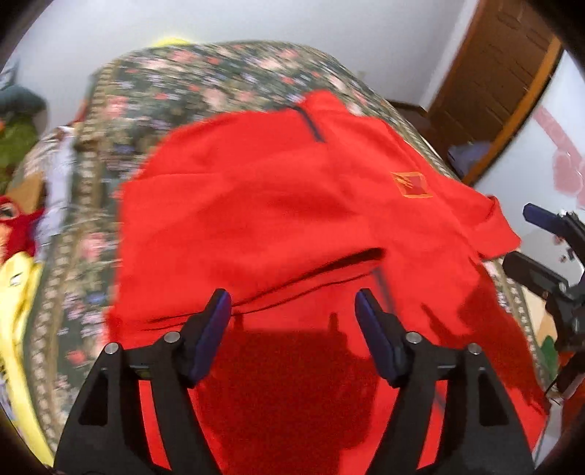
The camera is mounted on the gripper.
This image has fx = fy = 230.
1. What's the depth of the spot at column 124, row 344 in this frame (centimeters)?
14.6 cm
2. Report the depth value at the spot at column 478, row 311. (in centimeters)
17.9 cm
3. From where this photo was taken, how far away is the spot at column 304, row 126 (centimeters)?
26.1 cm
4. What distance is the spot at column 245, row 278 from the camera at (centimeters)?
17.7 cm
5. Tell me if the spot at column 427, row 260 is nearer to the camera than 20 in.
yes
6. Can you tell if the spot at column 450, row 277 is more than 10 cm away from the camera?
yes
